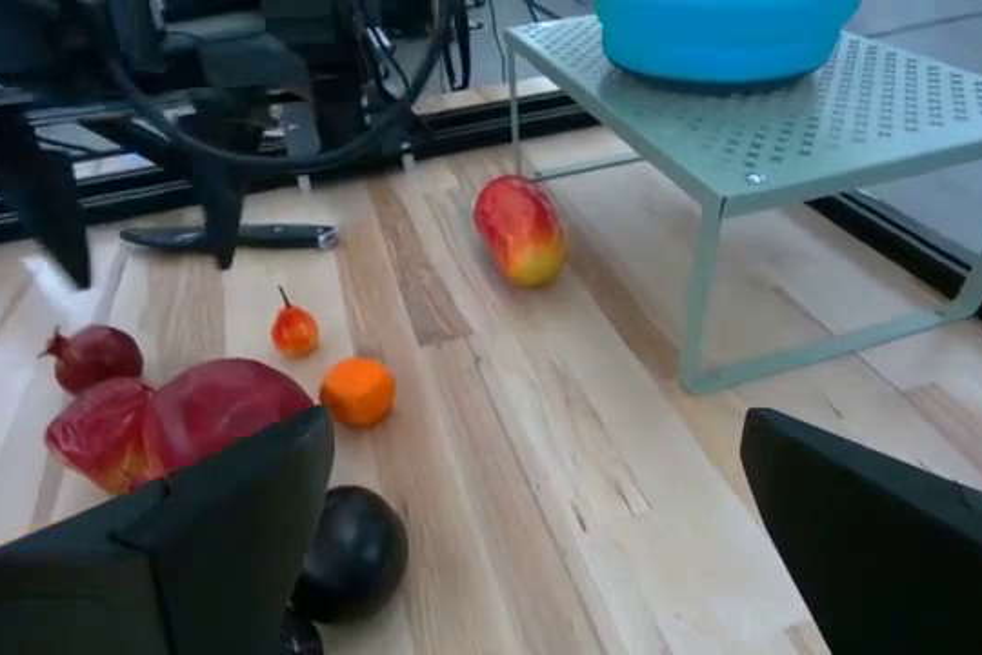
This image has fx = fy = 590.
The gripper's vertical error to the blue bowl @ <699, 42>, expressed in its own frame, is 9 centimetres up.
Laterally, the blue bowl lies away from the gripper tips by 10 centimetres right.
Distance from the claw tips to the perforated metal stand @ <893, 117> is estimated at 32 centimetres.
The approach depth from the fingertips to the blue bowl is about 26 centimetres.
